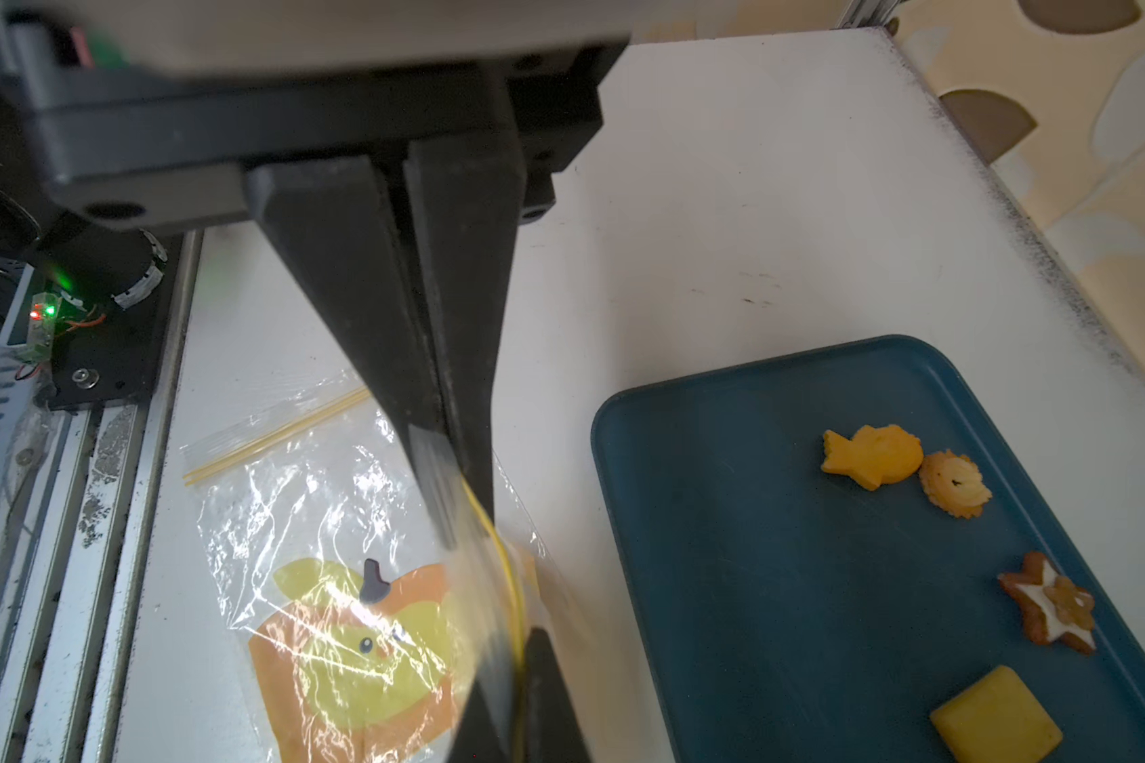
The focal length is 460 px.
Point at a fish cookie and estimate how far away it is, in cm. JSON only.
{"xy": [880, 455], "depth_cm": 29.0}
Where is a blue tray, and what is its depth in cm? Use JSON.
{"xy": [826, 611], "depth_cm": 26.4}
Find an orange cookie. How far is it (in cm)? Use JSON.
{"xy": [1047, 600], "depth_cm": 25.8}
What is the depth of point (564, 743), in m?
0.066
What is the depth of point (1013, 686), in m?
0.244
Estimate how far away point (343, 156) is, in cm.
7.4
